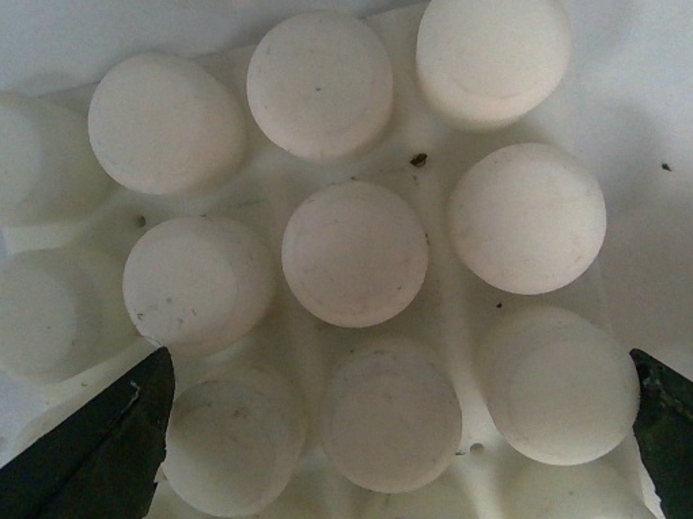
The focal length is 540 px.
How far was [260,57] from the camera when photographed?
0.09 meters

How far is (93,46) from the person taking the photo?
0.12 meters

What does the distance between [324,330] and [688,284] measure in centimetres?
7.4

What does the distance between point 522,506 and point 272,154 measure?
84 mm

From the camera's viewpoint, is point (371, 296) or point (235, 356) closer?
point (371, 296)

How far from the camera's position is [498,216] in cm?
9.2

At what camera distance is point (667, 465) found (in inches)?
3.51

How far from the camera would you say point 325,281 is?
0.313ft

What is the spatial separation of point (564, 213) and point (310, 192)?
0.05 meters

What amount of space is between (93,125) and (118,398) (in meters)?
0.05

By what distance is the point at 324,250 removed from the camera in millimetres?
95

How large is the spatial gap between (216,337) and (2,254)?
61mm

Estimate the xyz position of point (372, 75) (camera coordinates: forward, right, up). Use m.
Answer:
(0.091, 0.005, 0.031)

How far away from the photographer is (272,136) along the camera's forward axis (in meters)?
0.10

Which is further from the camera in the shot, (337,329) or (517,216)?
(337,329)

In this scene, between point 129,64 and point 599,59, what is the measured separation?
0.09 metres

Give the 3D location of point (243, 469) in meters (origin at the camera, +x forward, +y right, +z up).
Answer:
(0.099, -0.019, -0.038)

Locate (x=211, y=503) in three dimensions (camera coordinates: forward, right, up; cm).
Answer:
(10.0, -2.5, -4.5)

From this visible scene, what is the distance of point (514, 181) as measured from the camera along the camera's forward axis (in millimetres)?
92

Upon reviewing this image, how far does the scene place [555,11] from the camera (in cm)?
8.7
